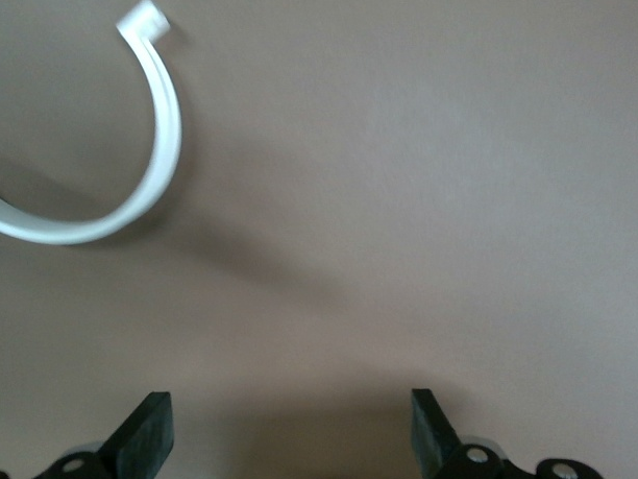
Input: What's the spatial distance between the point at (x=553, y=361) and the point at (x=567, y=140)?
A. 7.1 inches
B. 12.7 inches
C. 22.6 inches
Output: A
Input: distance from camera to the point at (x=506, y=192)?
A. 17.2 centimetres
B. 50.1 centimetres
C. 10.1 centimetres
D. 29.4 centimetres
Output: D
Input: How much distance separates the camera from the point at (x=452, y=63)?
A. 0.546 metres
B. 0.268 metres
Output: B
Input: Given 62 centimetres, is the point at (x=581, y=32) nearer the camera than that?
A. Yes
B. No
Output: A
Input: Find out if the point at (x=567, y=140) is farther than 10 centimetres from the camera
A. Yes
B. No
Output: A
